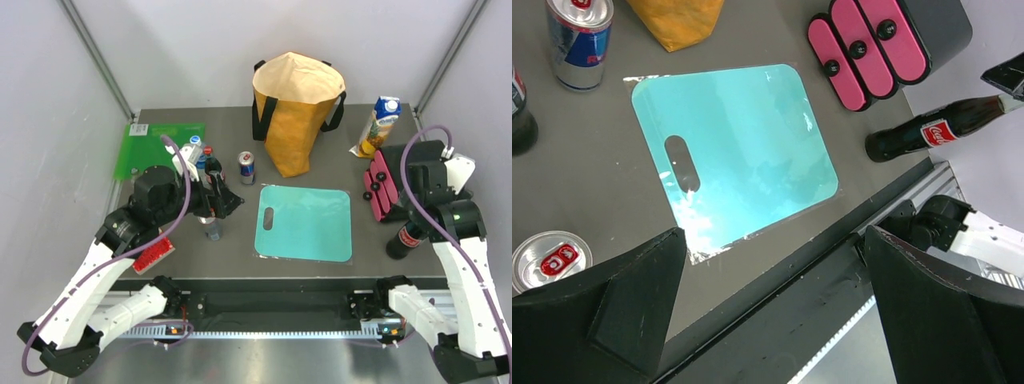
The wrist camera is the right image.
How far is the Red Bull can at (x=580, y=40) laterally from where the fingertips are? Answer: Left: 18.1cm
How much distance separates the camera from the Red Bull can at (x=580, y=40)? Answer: ~28.7cm
